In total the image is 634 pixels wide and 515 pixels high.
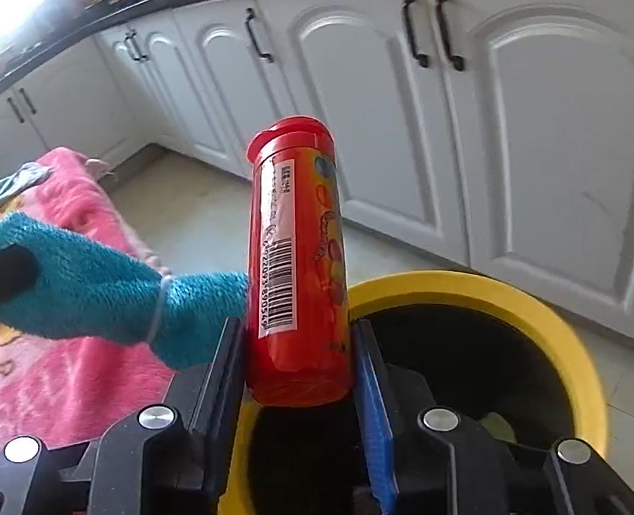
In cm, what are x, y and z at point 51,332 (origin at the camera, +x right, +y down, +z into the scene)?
(-11.2, 3.4, 16.5)

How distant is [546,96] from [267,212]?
518 mm

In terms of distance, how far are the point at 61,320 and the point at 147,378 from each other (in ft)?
0.511

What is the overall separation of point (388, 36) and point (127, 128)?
5.145ft

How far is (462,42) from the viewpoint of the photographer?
1.760 ft

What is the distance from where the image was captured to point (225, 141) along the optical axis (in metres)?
1.333

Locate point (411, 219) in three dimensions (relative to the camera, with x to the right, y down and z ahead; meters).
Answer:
(0.196, -0.078, 0.922)

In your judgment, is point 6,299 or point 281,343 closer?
point 281,343

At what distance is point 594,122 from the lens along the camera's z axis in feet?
1.536

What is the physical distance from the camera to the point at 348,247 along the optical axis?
46.48 inches

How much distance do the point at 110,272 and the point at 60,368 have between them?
23.2 cm

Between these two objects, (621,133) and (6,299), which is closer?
(6,299)

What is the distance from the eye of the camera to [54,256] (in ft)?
0.529

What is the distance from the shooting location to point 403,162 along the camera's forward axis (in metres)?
0.813

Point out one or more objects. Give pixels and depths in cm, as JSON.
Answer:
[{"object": "yellow bin", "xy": [558, 327], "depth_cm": 28.7}, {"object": "upright red tube", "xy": [299, 261], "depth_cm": 12.1}]

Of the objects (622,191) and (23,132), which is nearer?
(622,191)

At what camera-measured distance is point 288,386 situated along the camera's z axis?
4.27 inches

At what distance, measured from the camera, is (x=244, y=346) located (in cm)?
11.6
